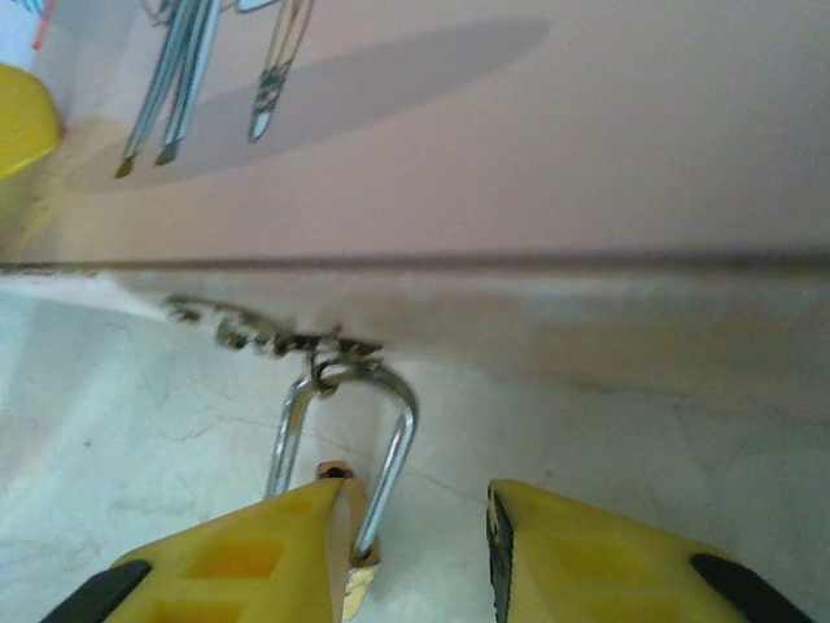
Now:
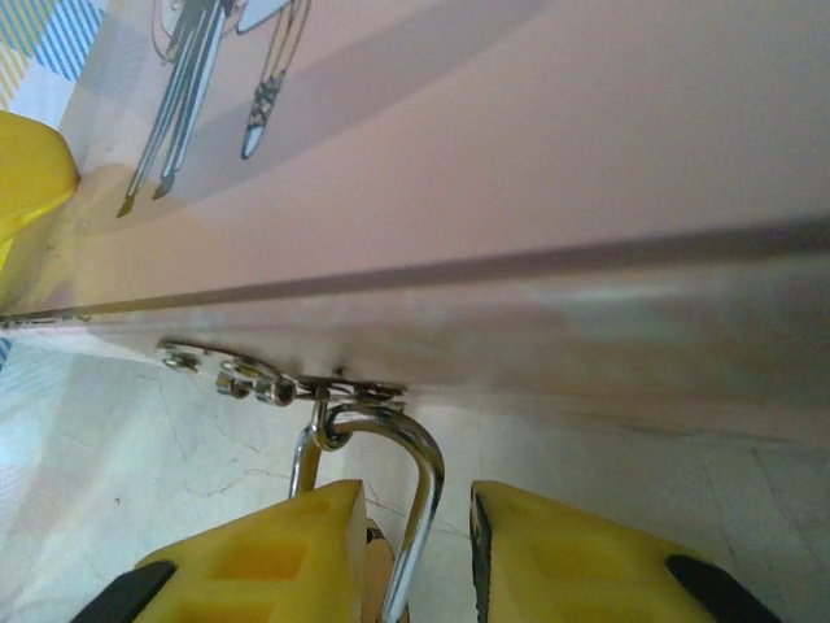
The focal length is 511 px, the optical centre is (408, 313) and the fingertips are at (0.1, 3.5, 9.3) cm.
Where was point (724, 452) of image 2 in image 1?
[650, 407]
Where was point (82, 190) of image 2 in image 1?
[68, 143]
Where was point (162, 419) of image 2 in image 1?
[133, 367]
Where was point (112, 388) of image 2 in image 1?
[78, 335]
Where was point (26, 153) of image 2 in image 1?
[11, 106]
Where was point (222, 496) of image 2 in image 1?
[196, 441]
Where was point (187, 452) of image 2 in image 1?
[159, 399]
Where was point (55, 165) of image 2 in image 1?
[40, 118]
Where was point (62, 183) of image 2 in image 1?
[48, 137]
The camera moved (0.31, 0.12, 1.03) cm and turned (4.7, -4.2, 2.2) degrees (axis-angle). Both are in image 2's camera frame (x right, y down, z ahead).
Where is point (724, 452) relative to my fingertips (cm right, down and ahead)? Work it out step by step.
In image 1: (650, 407)
Lens distortion: small
Corrected for the turn = (650, 407) rotated by (-4.7, 4.2, -2.2) degrees = (707, 445)
Parallax in x = 707 - 724 = -17 px
Pixels from centre = 707 - 408 = 299 px
Depth = (focal length × move right - pixels from centre × move ahead) / parallax = (511 × 0.31 - 299 × 1.03) / (-17) = (158.41 - 307.97) / (-17) = -149.56 / (-17) = 8.8 cm
Right of the camera = (x - centre x) × depth / focal length = (724 - 408) × 8.8 / 511 = 5.4 cm
Down from the camera = (y - centre y) × depth / focal length = (452 - 313) × 8.8 / 511 = 2.4 cm
Offset = (right, down, depth) - fingertips = (5.4, 2.4, 8.8) - (0.1, 3.5, 9.3) = (5.3, -1.1, -0.5) cm
Is that point where the fingertips would close? no
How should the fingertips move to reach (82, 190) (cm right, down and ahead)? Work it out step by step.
In image 1: (68, 143)
Lens distortion: small
Corrected for the turn = (68, 143) rotated by (-4.7, 4.2, -2.2) degrees = (121, 206)
Parallax in x = 121 - 82 = 39 px
Pixels from centre = 121 - 408 = -287 px
Depth = (focal length × move right - pixels from centre × move ahead) / parallax = (511 × 0.31 - (-287) × 1.03) / 39 = (158.41 - (-295.61)) / 39 = 454.02 / 39 = 11.6 cm
Right of the camera = (x - centre x) × depth / focal length = (82 - 408) × 11.6 / 511 = -7.4 cm
Down from the camera = (y - centre y) × depth / focal length = (190 - 313) × 11.6 / 511 = -2.8 cm
Offset = (right, down, depth) - fingertips = (-7.4, -2.8, 11.6) - (0.1, 3.5, 9.3) = (-7.5, -6.3, 2.3) cm
Is that point where the fingertips would close? no
